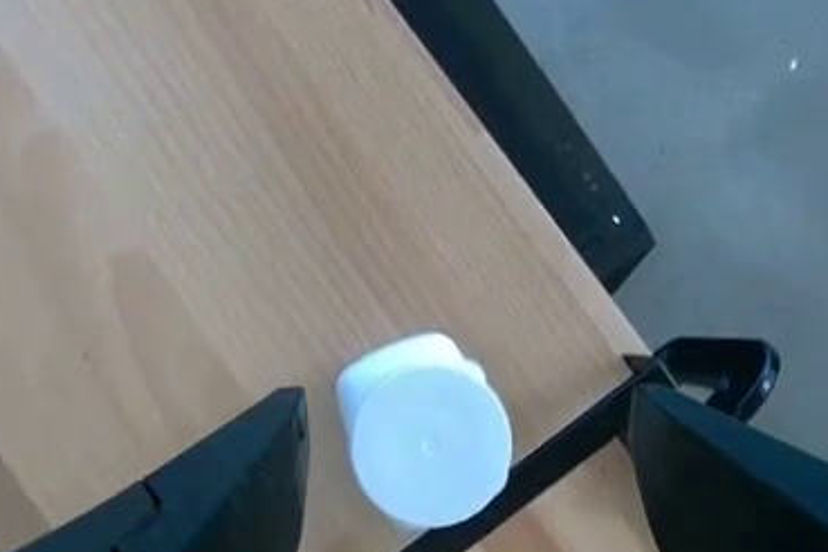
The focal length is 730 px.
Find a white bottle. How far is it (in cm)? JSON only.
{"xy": [425, 431], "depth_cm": 17.3}
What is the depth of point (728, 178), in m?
1.307
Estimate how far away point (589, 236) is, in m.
0.785
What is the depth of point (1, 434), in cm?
24.9
